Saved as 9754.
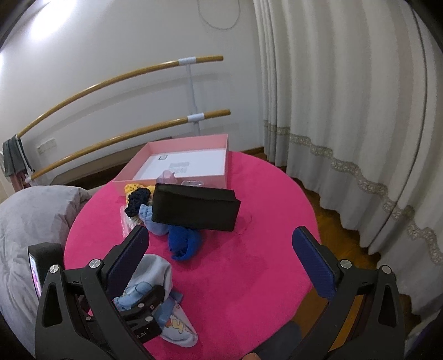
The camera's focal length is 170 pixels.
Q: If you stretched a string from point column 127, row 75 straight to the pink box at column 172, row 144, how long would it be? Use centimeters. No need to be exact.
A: 90 centimeters
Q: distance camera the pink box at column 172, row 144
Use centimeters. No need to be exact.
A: 56 centimeters
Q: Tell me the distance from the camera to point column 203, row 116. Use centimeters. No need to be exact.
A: 124 centimeters
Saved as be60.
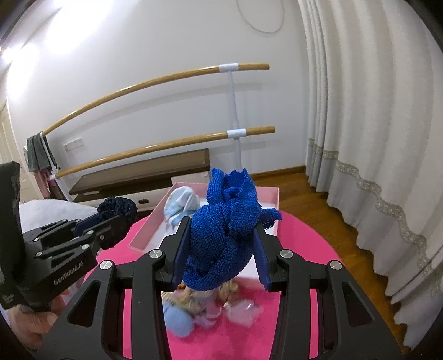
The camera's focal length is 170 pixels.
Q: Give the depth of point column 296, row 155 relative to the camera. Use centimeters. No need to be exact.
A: 163 centimeters
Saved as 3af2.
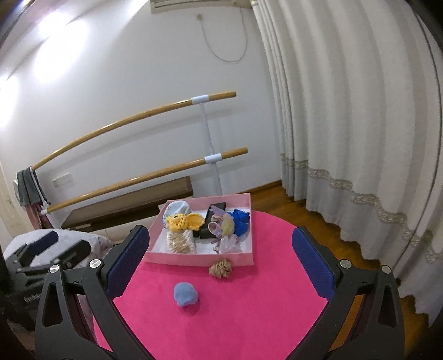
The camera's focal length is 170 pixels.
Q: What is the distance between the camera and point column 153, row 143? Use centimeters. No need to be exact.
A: 142 centimeters
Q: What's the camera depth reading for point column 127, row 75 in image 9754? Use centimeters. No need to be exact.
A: 95 centimeters
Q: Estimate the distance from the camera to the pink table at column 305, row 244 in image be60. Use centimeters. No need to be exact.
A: 30 centimeters
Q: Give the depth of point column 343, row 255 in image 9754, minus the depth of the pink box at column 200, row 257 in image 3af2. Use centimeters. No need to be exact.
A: 48 centimeters
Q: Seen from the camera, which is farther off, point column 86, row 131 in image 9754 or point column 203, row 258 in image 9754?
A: point column 86, row 131 in image 9754
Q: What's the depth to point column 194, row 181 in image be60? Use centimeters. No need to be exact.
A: 130 centimeters
